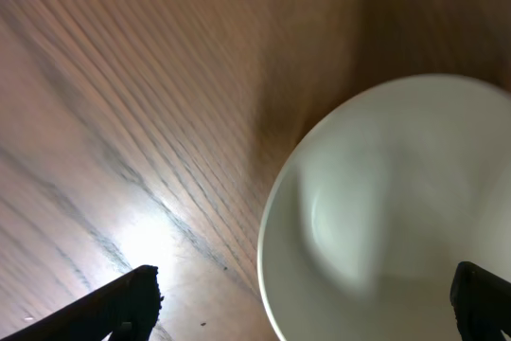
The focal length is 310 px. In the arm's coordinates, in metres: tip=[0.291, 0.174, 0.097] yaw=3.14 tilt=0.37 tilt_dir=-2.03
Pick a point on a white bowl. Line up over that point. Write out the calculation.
White bowl: at (422, 186)
Spot straight below the gripper: (269, 203)
Error right in the picture ~ 0.105 m
Error up in the picture ~ 0.010 m
Picture right, in the arm's axes = (cos(yaw), sin(yaw)) = (cos(3.14), sin(3.14)) = (-1.000, 0.002)
Picture up, in the arm's axes = (-sin(yaw), cos(yaw)) = (-0.002, -1.000)
Move = error right * picture right + error up * picture up = 0.105 * (-1.000, 0.002) + 0.010 * (-0.002, -1.000) = (-0.105, -0.010) m
Target = tip + move = (0.291, 0.174) + (-0.105, -0.010) = (0.186, 0.164) m
Distance to move = sqrt((-0.105)**2 + (-0.010)**2) = 0.105 m
Already lined up (within 0.02 m)? 0.105 >= 0.02, so no
